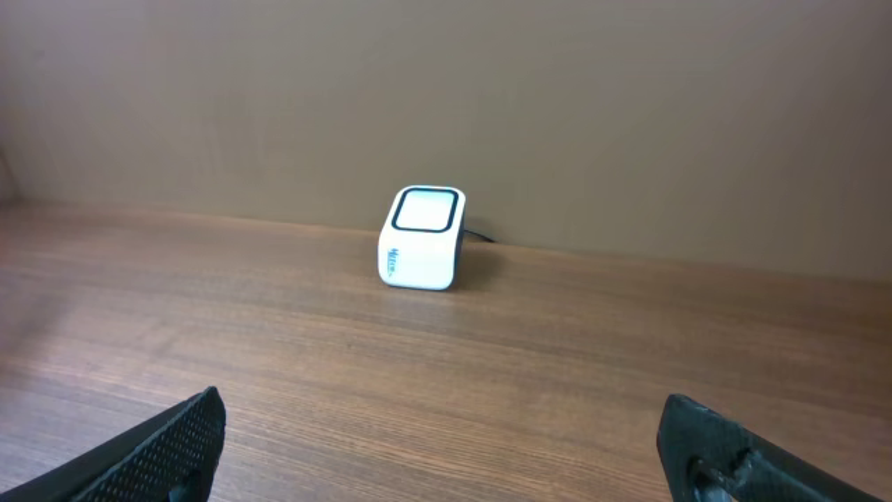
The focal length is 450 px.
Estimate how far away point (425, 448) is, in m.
0.32
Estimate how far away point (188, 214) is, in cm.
76.7
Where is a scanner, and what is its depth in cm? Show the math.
Location: (421, 237)
Edge pixels: (381, 233), (462, 241)
Apparent size = sqrt((462 - 381)^2 + (241 - 233)^2) = 81 px
Physical size: about 9.3 cm
Depth = focal length * physical size / apparent size = 450 * 9.3 / 81 = 51.7 cm
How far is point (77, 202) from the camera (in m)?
0.83
